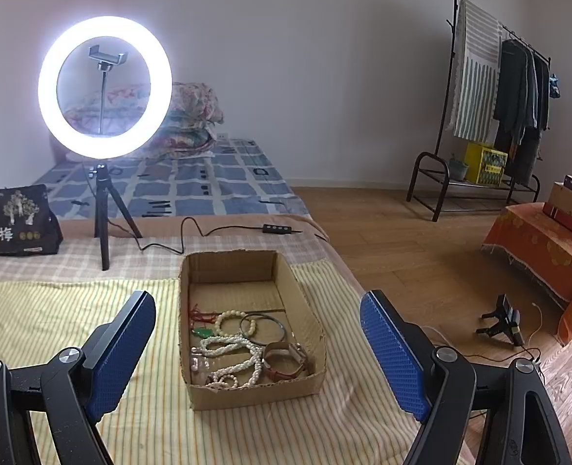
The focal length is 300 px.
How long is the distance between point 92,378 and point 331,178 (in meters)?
2.019

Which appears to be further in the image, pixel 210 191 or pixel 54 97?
pixel 210 191

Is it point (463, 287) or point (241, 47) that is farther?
point (241, 47)

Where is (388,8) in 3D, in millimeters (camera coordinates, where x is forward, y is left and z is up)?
(1494, -723, 1445)

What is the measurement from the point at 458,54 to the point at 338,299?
1802mm

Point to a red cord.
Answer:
[200,315]

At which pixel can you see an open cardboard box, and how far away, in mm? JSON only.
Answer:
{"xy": [254, 395], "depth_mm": 301}

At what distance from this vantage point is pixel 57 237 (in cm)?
51.4

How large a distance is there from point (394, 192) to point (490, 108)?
98.2cm

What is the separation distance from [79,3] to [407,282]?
205.1cm

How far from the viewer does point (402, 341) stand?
84 millimetres

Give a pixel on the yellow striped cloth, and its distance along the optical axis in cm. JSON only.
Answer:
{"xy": [44, 327], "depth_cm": 33.9}

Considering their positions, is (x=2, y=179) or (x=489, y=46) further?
(x=489, y=46)

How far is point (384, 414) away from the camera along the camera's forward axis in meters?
0.324

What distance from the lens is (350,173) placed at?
79.73 inches

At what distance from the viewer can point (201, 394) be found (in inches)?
11.05

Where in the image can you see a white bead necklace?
(256, 362)

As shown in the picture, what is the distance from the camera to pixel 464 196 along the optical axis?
221.2 cm

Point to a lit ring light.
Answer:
[44, 88]

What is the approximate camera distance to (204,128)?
3.908 ft

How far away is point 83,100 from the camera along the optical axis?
3.122 feet

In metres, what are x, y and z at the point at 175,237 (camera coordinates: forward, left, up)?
(0.636, 0.245, -0.013)

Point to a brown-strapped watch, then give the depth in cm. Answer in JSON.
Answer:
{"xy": [284, 361], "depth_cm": 38.3}
